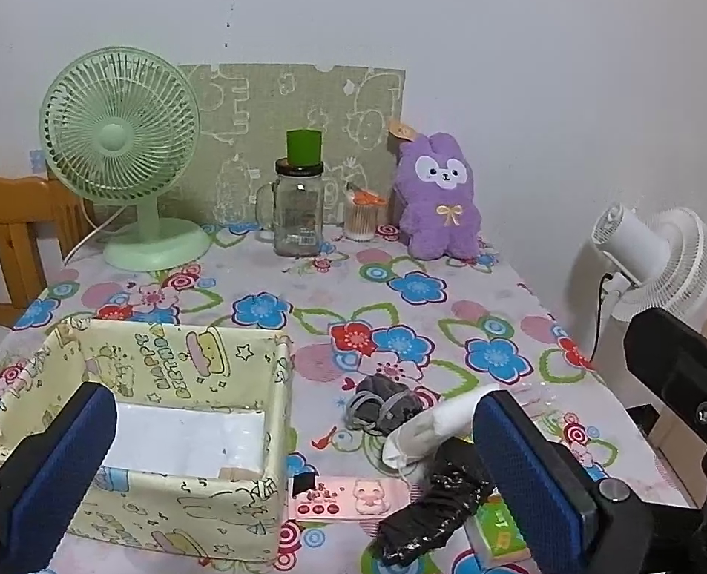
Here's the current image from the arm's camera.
Prompt: Is pixel [650, 220] further back in the scene than pixel [130, 520]?
Response: yes

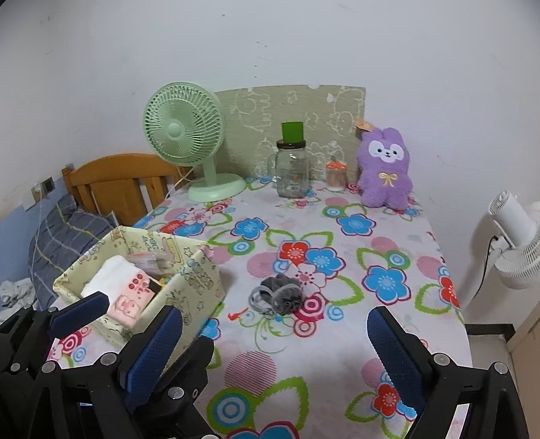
Prompt: Is pixel [251, 265] further back in the scene than pixel [178, 96]?
Response: no

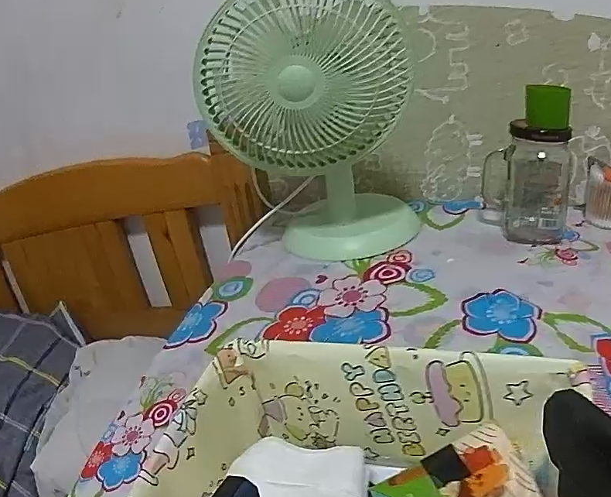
Prompt: Is pixel [328, 218] further back in the scene than pixel [177, 196]?
Response: no

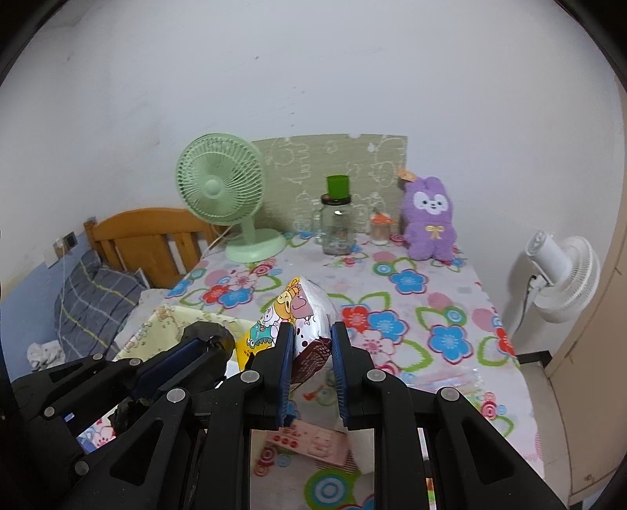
Prompt: Is pixel [381, 100] further back in the scene than pixel [178, 310]?
Response: yes

